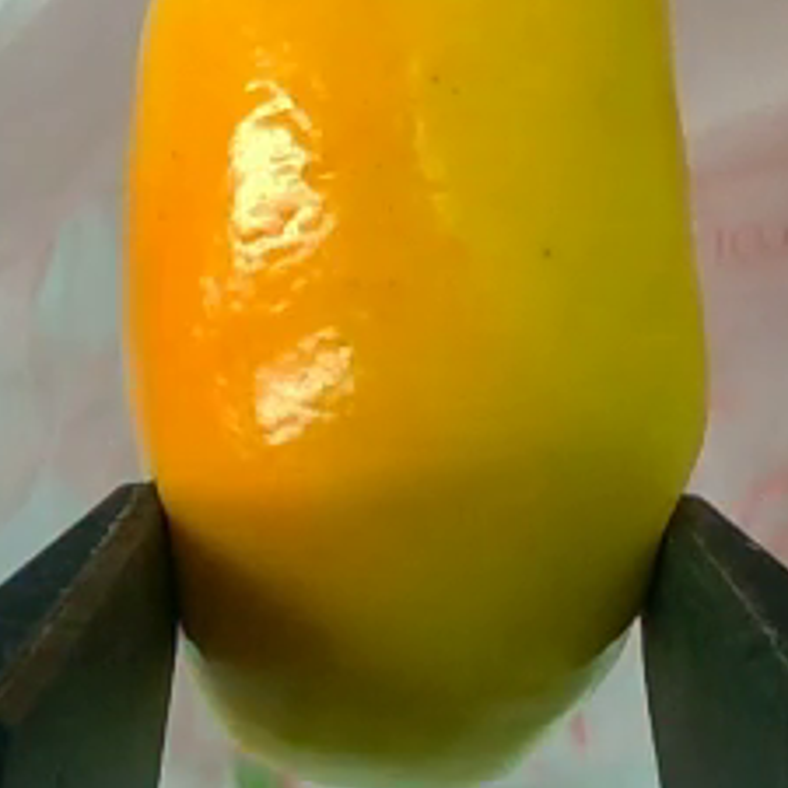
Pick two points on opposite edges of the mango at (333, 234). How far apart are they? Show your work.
True size ≈ 5.5 cm
Edge pixels: (126, 257), (687, 195)
Apparent size = √((687 − 126)² + (257 − 195)²) = 564 px
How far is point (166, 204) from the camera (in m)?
0.132
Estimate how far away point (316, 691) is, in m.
0.133
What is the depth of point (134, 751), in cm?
12.3
